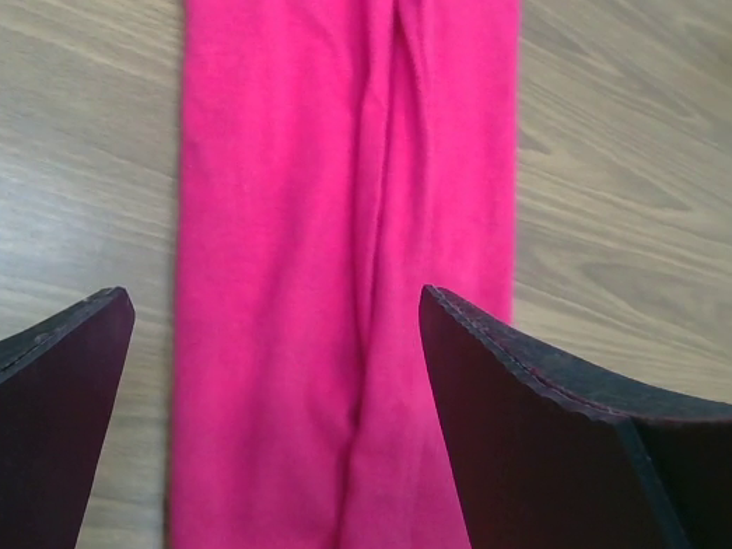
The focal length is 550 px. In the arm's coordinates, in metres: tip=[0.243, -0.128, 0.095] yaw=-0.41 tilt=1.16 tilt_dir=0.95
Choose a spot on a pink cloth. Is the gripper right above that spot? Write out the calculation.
Pink cloth: pixel (350, 72)
Spot straight below the gripper: (198, 321)
Gap right in the picture ≈ 0.070 m
Gap up in the picture ≈ 0.122 m
Picture right, in the arm's axes = (cos(yaw), sin(yaw)) = (cos(-0.41), sin(-0.41)) = (0.917, -0.399)
Picture up, in the arm's axes = (-sin(yaw), cos(yaw)) = (0.399, 0.917)
Move = gap right × picture right + gap up × picture up = 0.070 × (0.917, -0.399) + 0.122 × (0.399, 0.917) = (0.113, 0.084) m
Goal = tip + move = (0.243, -0.128) + (0.113, 0.084) = (0.356, -0.044) m
Distance to move = √(0.113² + 0.084²) = 0.141 m
Lined up (within 0.02 m)? 0.141 ≥ 0.02, so no
